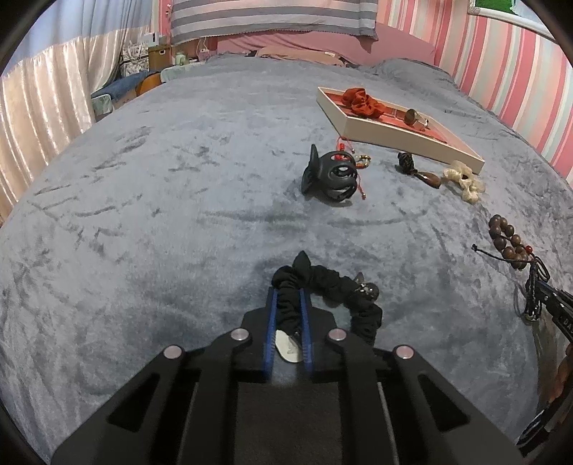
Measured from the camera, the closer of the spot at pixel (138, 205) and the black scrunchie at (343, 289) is the black scrunchie at (343, 289).
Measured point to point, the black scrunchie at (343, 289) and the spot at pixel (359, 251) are 0.049 metres apart.
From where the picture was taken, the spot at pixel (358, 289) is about 0.125 metres away.
